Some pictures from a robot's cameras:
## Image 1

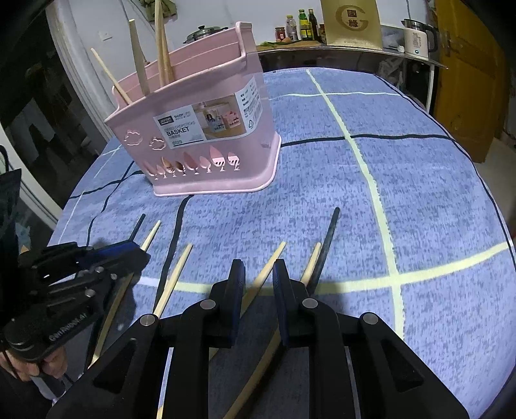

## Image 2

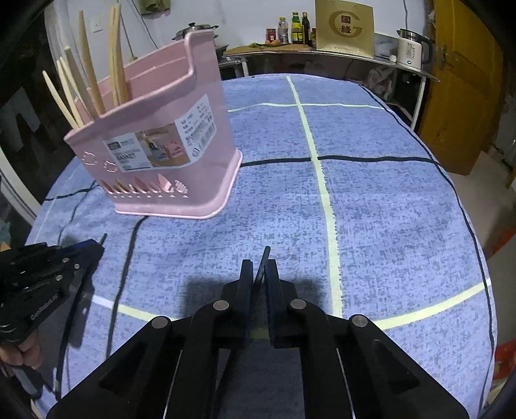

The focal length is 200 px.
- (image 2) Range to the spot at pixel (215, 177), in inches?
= 6.2
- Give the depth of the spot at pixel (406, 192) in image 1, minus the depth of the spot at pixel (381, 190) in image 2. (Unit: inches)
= -0.8
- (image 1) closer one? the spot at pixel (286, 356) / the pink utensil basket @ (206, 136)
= spot at pixel (286, 356)
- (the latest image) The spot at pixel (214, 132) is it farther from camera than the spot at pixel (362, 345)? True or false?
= True
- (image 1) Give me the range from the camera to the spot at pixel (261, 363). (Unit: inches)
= 3.6
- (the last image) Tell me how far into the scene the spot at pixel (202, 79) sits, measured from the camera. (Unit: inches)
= 4.3
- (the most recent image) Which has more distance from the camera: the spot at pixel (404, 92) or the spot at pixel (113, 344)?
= spot at pixel (404, 92)
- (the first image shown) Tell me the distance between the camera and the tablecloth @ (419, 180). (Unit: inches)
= 5.2
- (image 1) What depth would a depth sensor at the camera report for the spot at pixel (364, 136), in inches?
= 7.2
